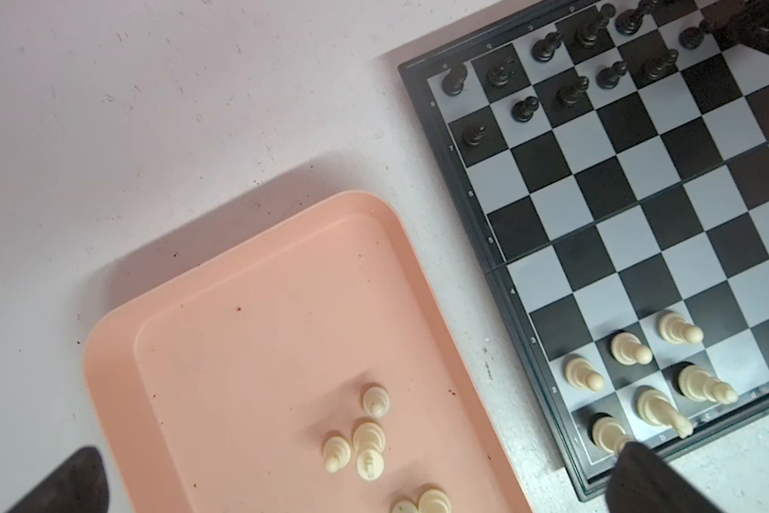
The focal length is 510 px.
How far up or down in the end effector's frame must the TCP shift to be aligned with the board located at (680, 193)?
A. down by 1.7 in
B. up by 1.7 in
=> A. down by 1.7 in
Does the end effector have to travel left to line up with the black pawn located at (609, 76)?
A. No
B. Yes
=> A. No
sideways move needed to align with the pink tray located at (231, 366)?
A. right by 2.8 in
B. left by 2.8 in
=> B. left by 2.8 in
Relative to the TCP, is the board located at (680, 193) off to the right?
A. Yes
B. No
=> A. Yes
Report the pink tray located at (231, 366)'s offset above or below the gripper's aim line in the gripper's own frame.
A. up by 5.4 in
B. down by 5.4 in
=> B. down by 5.4 in
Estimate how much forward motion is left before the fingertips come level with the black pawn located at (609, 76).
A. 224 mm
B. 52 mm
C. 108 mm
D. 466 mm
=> A. 224 mm
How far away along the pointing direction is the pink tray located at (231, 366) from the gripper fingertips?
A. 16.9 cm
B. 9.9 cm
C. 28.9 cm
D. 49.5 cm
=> A. 16.9 cm
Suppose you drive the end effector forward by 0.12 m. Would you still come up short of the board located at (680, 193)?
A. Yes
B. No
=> A. Yes
